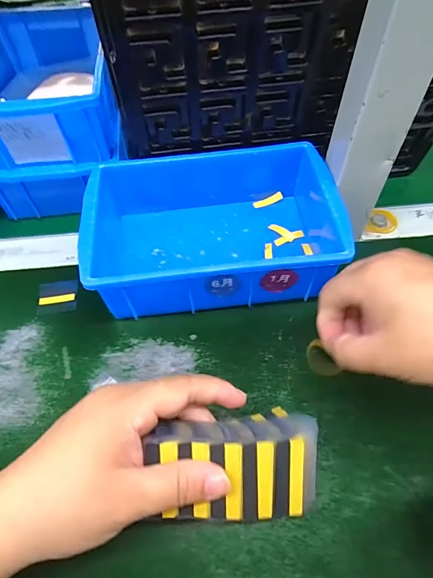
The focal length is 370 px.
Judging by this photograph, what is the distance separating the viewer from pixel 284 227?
0.35m

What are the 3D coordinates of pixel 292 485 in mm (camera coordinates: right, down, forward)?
(40, 104, 197)

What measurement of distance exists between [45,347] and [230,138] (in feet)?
0.78

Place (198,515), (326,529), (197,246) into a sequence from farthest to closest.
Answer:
1. (197,246)
2. (326,529)
3. (198,515)

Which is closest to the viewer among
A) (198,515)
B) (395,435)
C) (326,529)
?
(198,515)

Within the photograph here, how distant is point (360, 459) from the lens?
245 mm

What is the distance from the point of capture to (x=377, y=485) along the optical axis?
0.772ft

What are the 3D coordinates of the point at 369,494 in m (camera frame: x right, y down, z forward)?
(0.096, 0.128, 0.233)

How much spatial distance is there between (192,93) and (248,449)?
25.5 cm

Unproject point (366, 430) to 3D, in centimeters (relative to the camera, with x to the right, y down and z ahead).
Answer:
(10.2, 9.7, 25.4)

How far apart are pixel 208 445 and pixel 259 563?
0.281ft

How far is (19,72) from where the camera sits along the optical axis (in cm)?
42.5

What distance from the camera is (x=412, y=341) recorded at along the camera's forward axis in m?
0.19

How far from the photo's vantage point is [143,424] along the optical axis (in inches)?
7.25

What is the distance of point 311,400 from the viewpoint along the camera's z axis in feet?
0.88

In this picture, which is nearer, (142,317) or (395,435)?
(395,435)

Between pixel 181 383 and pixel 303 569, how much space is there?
0.427 ft

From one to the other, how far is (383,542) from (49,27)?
56.1 centimetres

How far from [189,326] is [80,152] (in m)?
0.18

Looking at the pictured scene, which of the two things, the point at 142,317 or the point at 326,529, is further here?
the point at 142,317

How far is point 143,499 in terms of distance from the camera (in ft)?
0.56

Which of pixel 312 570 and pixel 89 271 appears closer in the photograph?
pixel 312 570

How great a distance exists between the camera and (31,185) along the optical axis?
1.266 feet
